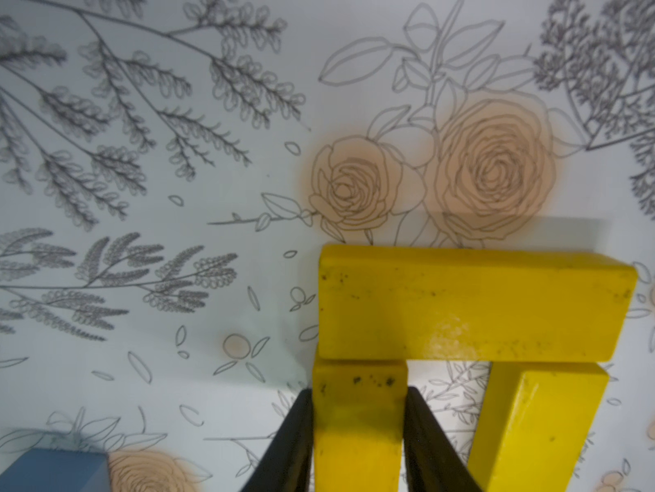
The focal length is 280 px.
<question>Shift needed to aim at the long yellow block at (360, 392), excluding any forward motion? (in cm) Just the number. Use signs: + is right and up.</question>
<answer>[+0.2, +1.2]</answer>
<question>State the distance between the gripper fingertips and the light blue block at (46, 470). (in cm) Just the number.</question>
<answer>11.4</answer>
